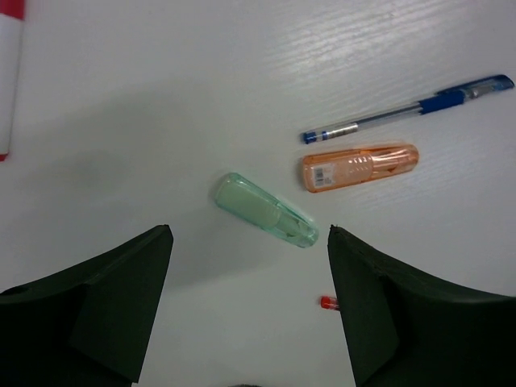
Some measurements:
Prompt: If this photo were printed as a transparency, would the stubby translucent orange highlighter at (343, 168) appear on the right or left when viewed face-down? Return JSON.
Response: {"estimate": "left"}

Prompt: In standard pixel coordinates, does the stubby translucent orange highlighter at (343, 168) have a smaller x-coordinate than the green highlighter at (239, 197)? Return JSON.
Response: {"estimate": "no"}

